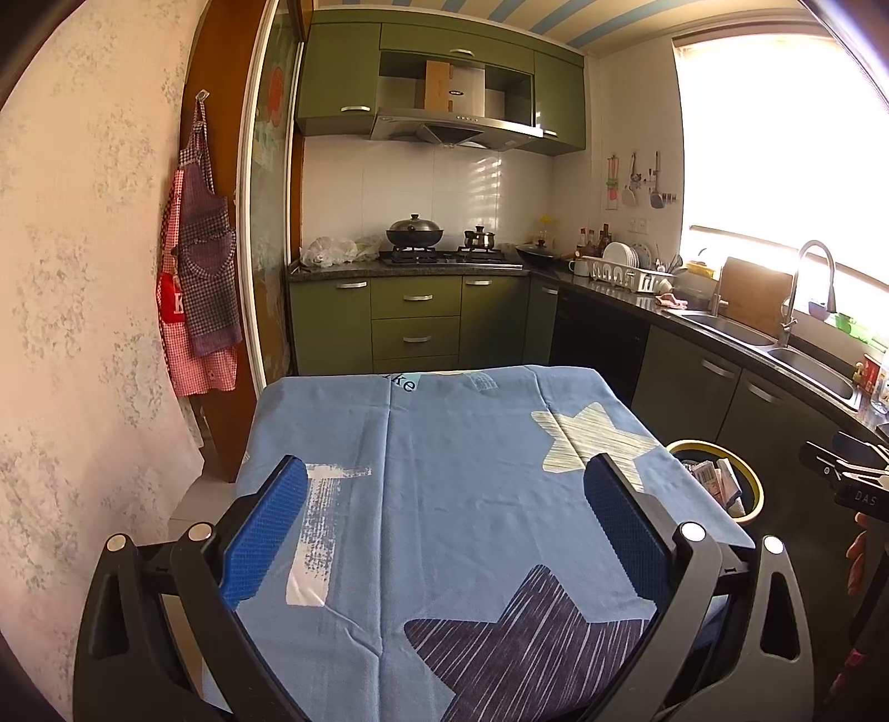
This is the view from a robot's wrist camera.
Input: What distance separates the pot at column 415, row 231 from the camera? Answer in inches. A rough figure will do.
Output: Close to 66 in.
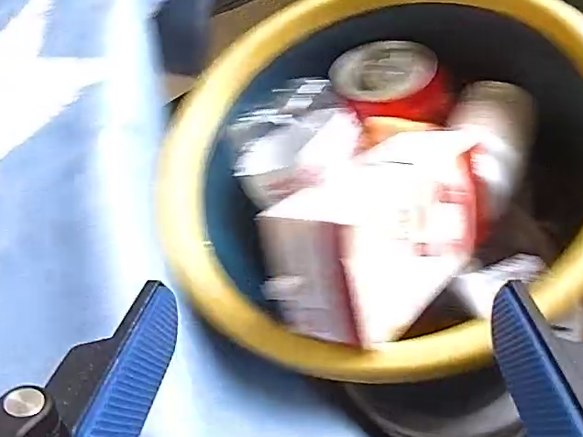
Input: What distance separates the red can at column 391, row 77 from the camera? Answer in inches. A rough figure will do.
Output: Close to 13 in.
